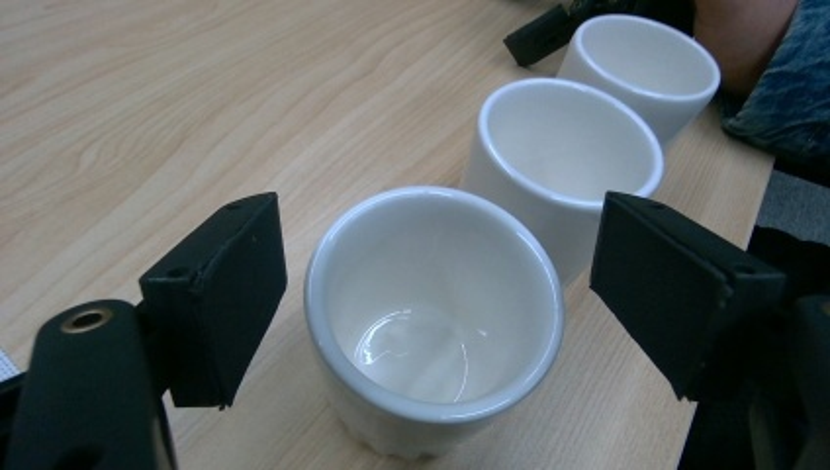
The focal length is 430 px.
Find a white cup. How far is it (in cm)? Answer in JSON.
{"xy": [433, 294], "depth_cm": 15.4}
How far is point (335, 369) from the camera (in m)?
0.091
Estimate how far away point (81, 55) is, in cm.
24.7
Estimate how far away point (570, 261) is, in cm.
14.6
